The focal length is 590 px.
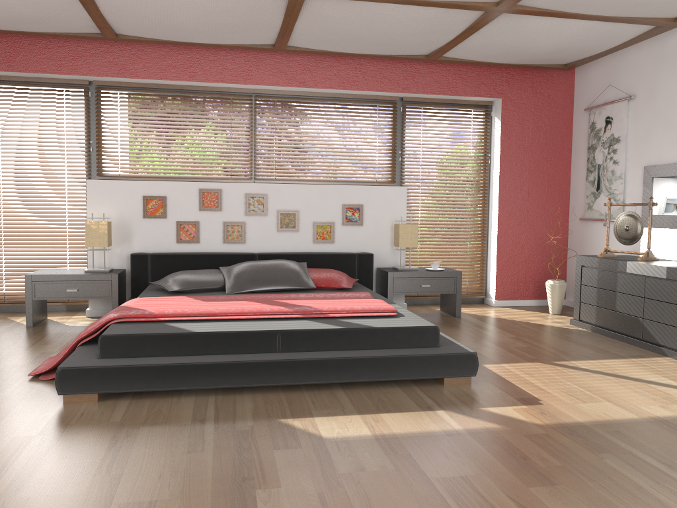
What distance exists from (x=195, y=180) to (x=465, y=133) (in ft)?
9.04

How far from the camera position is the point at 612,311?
457 centimetres

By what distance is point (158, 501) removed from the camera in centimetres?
193

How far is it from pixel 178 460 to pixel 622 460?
172 cm

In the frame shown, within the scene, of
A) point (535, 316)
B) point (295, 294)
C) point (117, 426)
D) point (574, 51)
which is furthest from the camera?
point (535, 316)

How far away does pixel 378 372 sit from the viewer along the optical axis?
10.3ft

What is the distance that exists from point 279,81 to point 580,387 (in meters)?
3.71

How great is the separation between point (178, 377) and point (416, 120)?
13.0 feet

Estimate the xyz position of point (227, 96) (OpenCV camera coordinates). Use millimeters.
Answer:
(-1047, -1482, 5510)

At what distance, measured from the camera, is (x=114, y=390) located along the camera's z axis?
289cm

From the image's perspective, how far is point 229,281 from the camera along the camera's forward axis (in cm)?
463

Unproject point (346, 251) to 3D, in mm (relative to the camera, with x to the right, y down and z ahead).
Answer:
(79, -28, 5573)

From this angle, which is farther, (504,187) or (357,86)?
(504,187)

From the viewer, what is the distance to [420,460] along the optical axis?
2270 mm

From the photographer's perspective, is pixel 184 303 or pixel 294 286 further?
pixel 294 286

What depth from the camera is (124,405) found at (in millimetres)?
2862

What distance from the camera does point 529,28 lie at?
174 inches

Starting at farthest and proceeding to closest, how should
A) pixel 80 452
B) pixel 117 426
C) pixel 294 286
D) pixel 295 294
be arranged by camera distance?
pixel 294 286 > pixel 295 294 > pixel 117 426 > pixel 80 452

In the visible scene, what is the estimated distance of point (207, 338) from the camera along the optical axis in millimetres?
3109

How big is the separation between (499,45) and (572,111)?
161 centimetres

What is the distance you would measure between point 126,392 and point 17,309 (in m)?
2.92

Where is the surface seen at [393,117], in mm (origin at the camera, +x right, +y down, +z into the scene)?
(551, -1364, 5857)

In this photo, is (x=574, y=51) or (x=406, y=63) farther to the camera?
(x=406, y=63)
